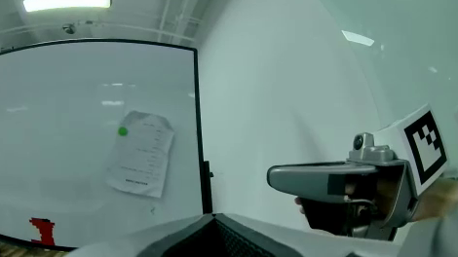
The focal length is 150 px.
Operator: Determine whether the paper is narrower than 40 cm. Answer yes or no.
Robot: Yes
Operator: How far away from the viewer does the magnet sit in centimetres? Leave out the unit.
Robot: 50.1
